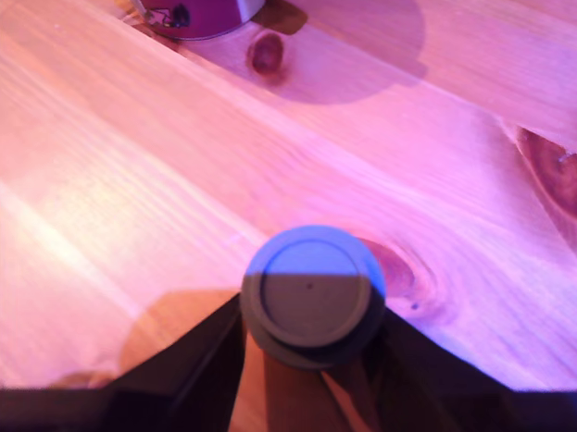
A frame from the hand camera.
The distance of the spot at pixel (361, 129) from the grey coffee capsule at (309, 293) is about 9.7 cm.
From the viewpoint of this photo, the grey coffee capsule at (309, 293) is 10.5 cm away.
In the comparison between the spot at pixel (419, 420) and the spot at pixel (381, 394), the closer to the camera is the spot at pixel (419, 420).
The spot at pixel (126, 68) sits 21.1 cm from the camera.
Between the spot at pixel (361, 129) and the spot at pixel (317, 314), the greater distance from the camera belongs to the spot at pixel (361, 129).
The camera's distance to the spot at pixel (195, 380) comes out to 8.4 cm.
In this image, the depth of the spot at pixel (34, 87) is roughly 21.3 cm.
